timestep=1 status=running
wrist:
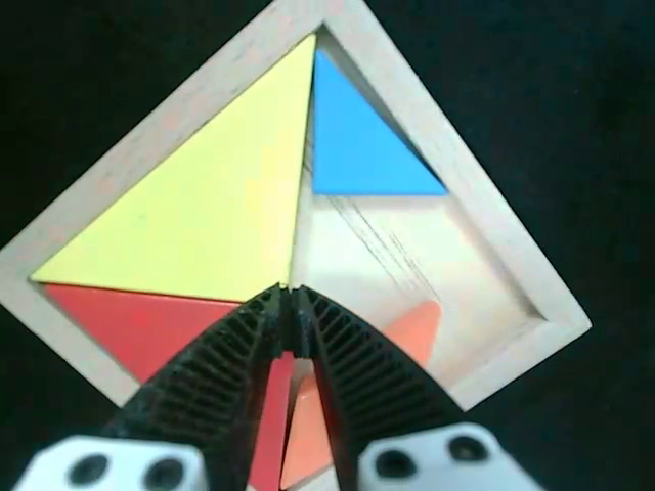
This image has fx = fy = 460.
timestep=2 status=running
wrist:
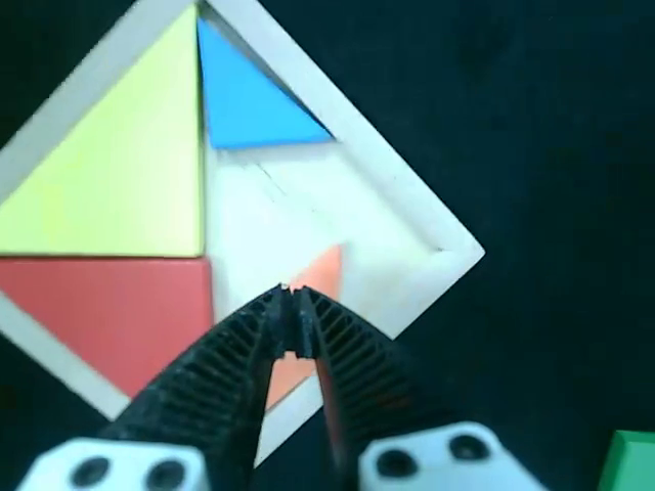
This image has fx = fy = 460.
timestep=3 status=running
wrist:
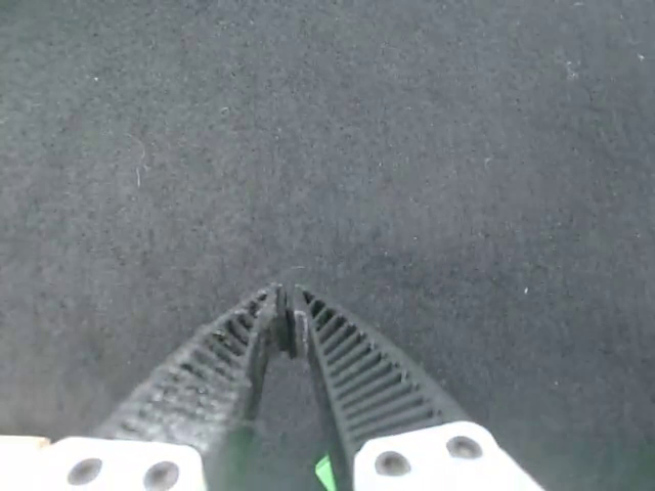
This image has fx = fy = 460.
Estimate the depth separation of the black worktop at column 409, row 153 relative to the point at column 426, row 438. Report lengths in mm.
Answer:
Approximately 93 mm.
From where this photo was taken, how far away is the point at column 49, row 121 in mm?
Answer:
177 mm.
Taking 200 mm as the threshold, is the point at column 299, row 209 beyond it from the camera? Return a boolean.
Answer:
False
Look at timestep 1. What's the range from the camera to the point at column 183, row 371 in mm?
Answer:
The camera is 95 mm from the point at column 183, row 371.
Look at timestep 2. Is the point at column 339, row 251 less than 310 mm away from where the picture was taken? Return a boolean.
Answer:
True
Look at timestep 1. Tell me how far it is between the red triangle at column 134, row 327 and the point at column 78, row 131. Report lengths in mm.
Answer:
About 57 mm apart.
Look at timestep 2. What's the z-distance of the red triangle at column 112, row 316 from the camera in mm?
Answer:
Depth: 146 mm.
